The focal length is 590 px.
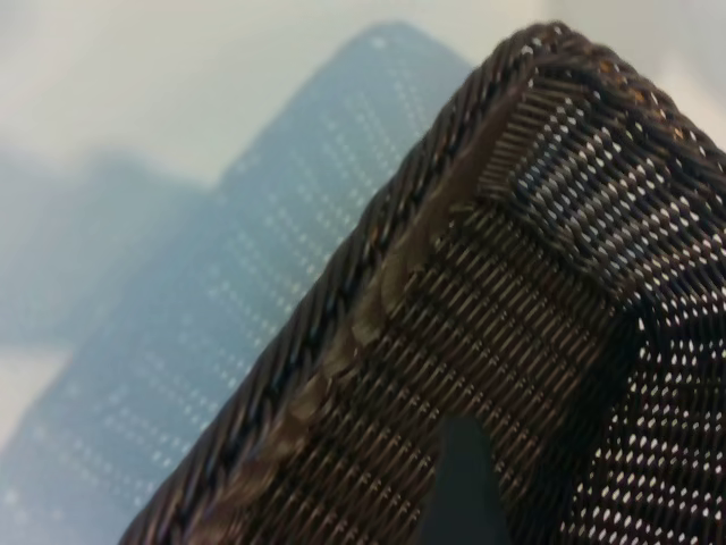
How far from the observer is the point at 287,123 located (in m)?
0.284

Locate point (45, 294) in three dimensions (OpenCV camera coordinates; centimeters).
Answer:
(-12.7, 1.5, 23.2)

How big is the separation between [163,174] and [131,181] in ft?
0.045

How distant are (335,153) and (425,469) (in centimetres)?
15.4

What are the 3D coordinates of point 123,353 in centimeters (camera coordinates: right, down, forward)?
(-9.9, 3.9, 23.7)

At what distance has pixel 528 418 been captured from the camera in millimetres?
282

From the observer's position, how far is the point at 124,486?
0.226 m

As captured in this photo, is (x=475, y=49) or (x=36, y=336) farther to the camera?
(x=475, y=49)

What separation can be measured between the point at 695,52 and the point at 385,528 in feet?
1.167

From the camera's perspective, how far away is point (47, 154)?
244mm

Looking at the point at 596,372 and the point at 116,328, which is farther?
the point at 596,372

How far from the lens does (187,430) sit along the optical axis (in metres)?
0.238

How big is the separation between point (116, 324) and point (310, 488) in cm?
10.5

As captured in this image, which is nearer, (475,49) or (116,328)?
(116,328)

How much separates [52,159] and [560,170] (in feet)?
0.721

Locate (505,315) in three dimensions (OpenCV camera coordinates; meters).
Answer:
(0.066, 0.028, 0.287)

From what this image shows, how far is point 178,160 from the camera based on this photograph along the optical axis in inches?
10.30

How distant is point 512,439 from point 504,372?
3.1 centimetres

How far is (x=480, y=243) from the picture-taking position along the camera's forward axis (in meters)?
0.289

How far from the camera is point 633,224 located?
0.267 metres

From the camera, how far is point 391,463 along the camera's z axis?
25.9 centimetres
